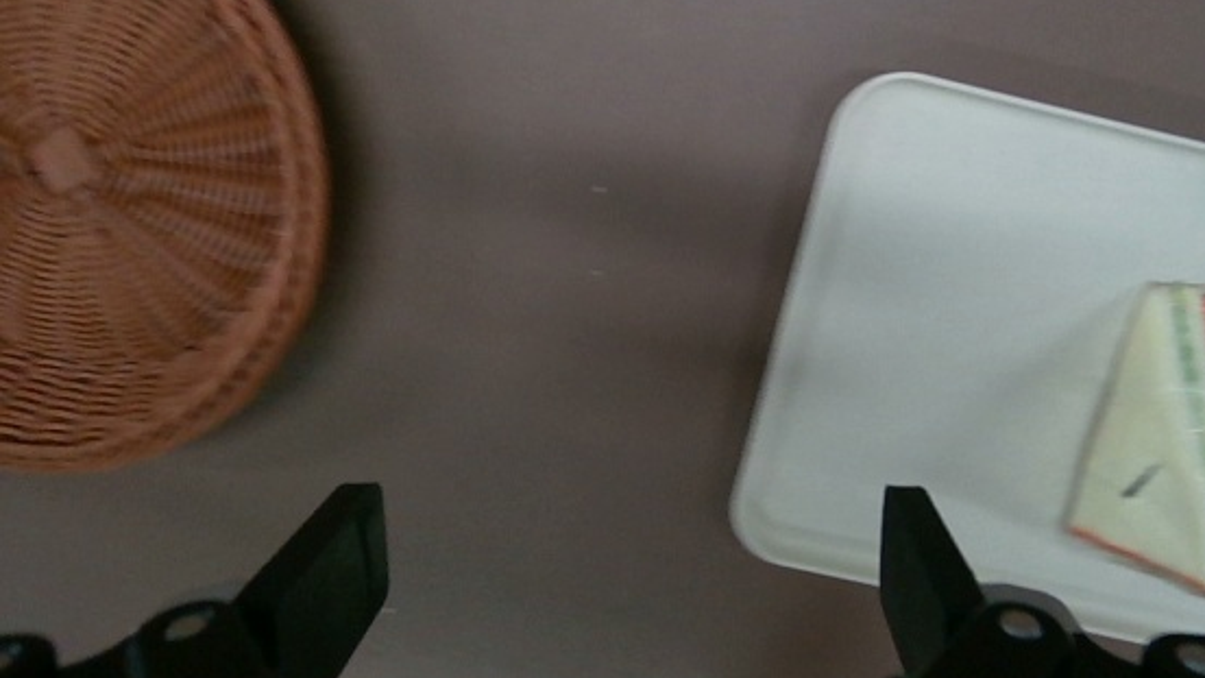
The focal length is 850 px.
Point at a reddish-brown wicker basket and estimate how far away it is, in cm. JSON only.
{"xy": [131, 173], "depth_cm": 41.2}
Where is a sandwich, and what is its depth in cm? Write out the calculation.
Pixel: (1186, 443)
Endpoints: (1182, 286), (1182, 585)
Apparent size = 585 - 286 = 299 px
Physical size ≈ 14.1 cm
Depth = focal length * physical size / apparent size = 850 * 14.1 / 299 = 40.1 cm
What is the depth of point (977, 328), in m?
0.430
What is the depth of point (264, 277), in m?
0.411
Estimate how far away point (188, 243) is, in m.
0.420
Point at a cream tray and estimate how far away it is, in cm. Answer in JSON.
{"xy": [957, 280], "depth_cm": 42.5}
